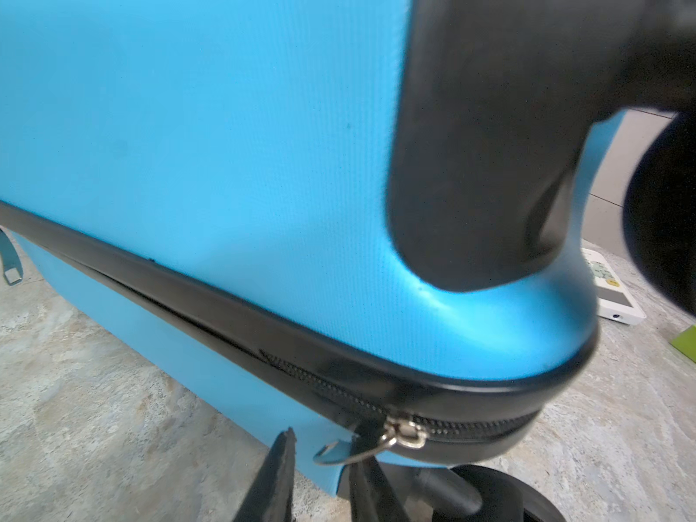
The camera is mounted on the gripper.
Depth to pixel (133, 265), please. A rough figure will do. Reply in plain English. From the look of it, pixel (133, 265) is 92 mm from the camera.
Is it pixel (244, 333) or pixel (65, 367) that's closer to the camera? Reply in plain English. Weighing pixel (244, 333) against pixel (65, 367) for camera distance, the nearer is pixel (244, 333).
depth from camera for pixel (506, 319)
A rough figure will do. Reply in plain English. The z-distance from the camera to pixel (506, 319) is 67 mm.
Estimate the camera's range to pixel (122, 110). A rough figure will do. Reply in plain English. From the viewpoint of this photo, pixel (122, 110) is 68 mm away.
